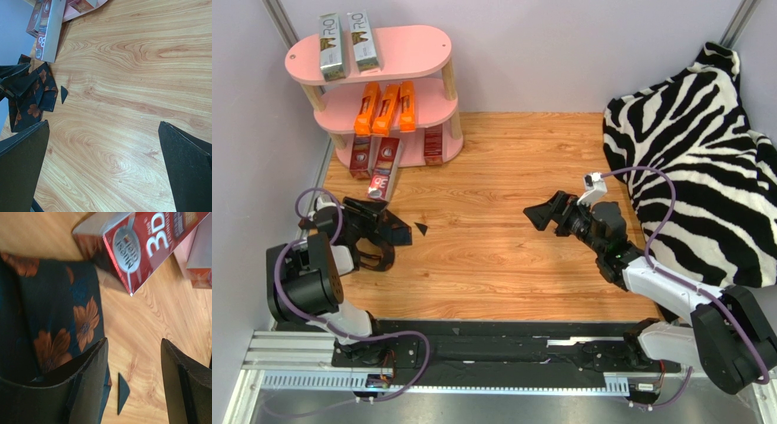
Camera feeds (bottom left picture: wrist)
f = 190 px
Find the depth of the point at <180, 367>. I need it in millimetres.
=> 86 millimetres
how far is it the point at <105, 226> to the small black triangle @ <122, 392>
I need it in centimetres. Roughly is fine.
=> 19 centimetres
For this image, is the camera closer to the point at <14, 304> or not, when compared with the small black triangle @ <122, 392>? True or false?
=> true
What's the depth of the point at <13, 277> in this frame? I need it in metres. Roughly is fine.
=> 0.12 metres
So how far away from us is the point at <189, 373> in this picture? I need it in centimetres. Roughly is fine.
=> 8 centimetres
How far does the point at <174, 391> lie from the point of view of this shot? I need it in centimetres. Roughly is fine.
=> 9 centimetres
